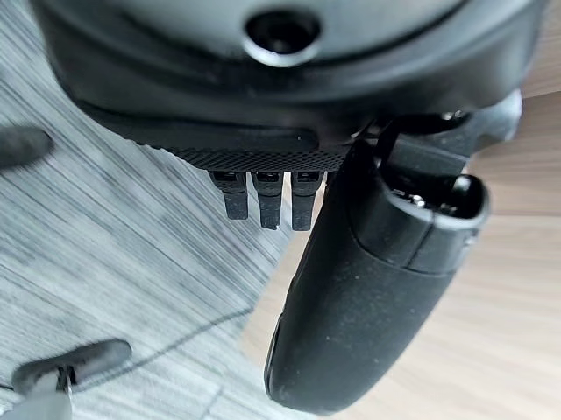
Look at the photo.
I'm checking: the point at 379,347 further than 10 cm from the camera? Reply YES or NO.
NO
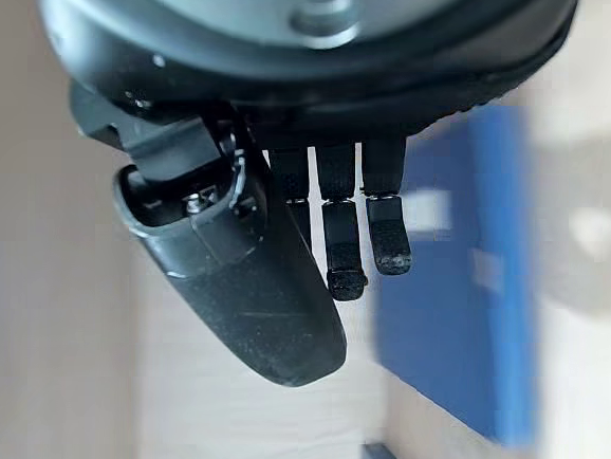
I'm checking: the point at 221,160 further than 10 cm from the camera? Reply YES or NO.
NO
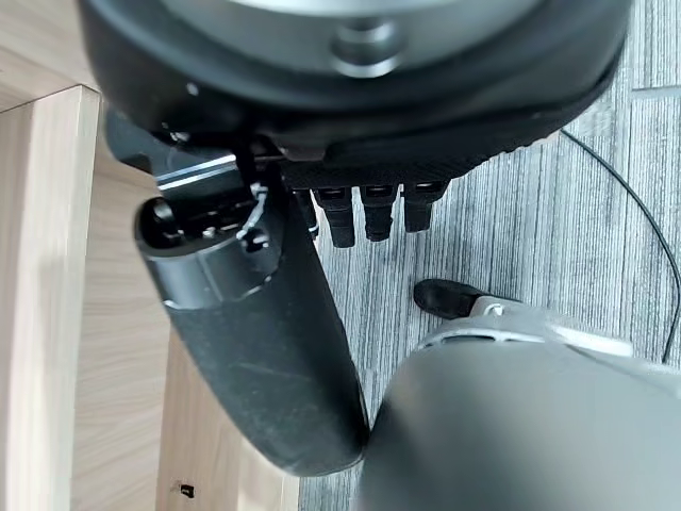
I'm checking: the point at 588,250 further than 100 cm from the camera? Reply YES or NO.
NO
